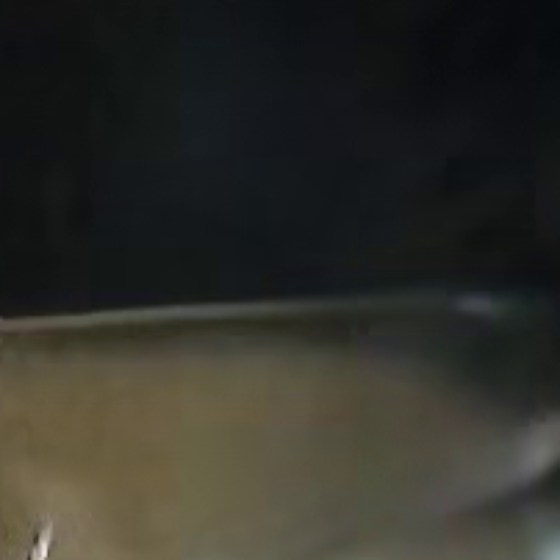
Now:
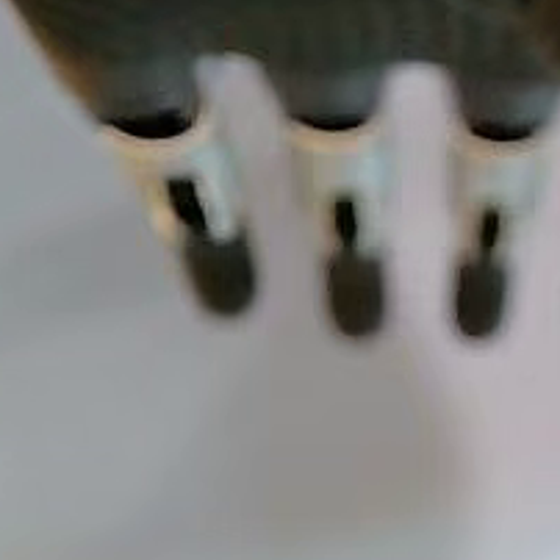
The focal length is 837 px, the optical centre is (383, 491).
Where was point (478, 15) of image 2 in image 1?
on the gripper
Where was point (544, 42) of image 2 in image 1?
on the gripper
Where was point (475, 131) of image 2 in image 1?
on the gripper
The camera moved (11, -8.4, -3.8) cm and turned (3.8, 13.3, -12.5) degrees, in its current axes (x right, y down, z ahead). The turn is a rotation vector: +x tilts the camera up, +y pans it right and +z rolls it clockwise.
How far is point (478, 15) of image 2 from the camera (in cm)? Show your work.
Match in image 1: it moves with the camera, so can't triangulate
Depth ≈ 7.6 cm
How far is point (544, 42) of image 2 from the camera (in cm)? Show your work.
Match in image 1: it moves with the camera, so can't triangulate
Depth ≈ 6.9 cm
